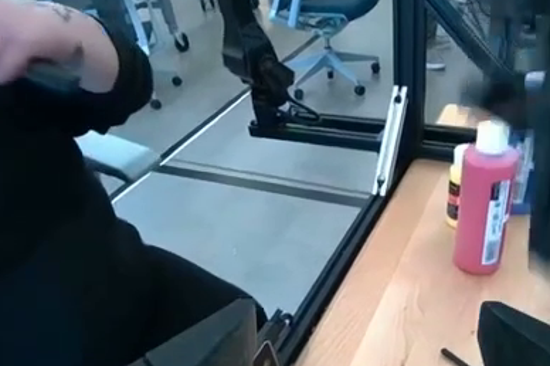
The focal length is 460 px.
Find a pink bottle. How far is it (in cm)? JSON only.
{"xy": [491, 159], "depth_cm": 41.1}
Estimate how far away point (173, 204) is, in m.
2.177
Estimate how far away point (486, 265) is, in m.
0.480
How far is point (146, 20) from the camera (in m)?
3.336
